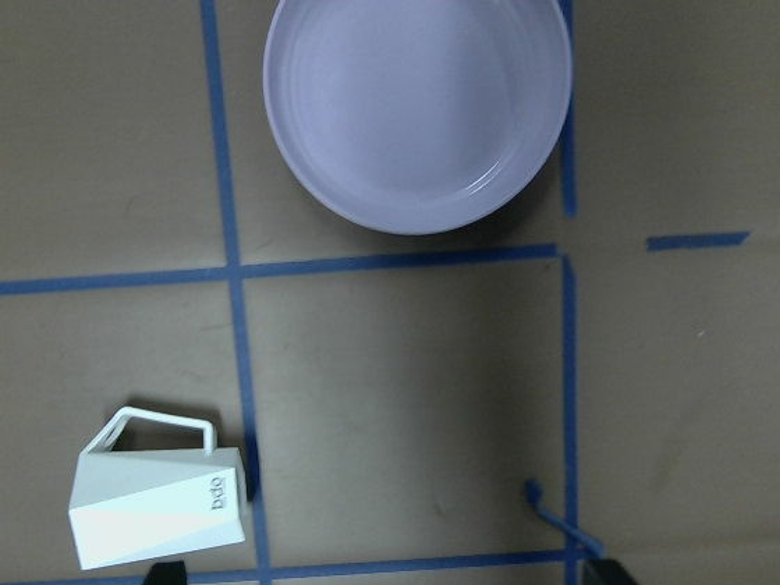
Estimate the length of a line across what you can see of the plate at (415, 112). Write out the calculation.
Actual size ≈ 19.3 cm
Edges: (269, 117), (563, 117)
Size in the image = 563 - 269 = 294 px
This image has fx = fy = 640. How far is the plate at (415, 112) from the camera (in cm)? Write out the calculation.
Depth = focal length * actual size / size in the image = 640 * 19.3 / 294 = 42.0 cm
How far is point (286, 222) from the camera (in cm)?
45.5
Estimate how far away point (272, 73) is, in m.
0.42
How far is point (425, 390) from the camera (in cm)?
47.9
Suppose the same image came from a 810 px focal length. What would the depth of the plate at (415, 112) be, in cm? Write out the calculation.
Depth = focal length * actual size / size in the image = 810 * 19.3 / 294 = 53.2 cm
